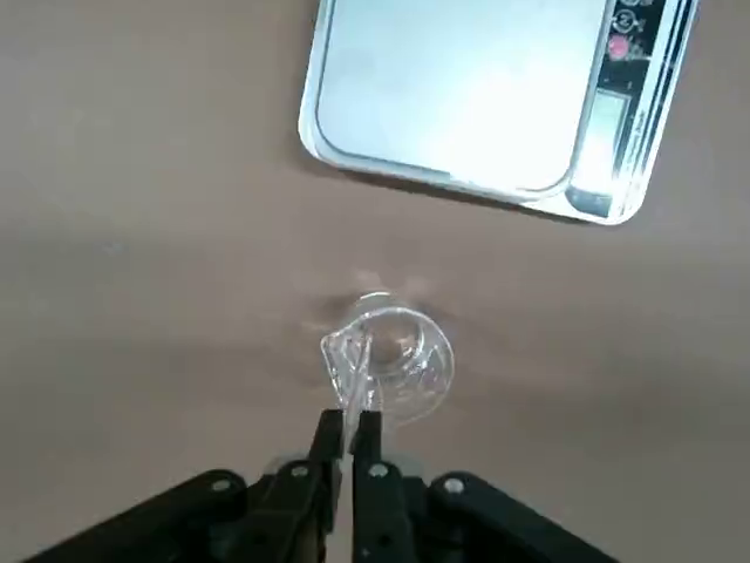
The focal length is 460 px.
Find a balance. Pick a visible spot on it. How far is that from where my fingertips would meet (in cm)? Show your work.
Where the fingertips would meet: pixel (352, 435), depth ≈ 15.6 cm
Balance: pixel (457, 94), depth ≈ 23.4 cm
Ahead = object depth - fingertip depth = 23.4 - 15.6 = 7.8 cm
Right of the fingertips ≈ 5.0 cm
Down from the fingertips ≈ -15.1 cm
Distance = √(ahead² + right² + down²) = √(7.8² + 5.0² + (-15.1)²) = 17.7 cm
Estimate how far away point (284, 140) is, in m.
0.27
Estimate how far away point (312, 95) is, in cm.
23.1
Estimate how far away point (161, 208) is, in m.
0.27
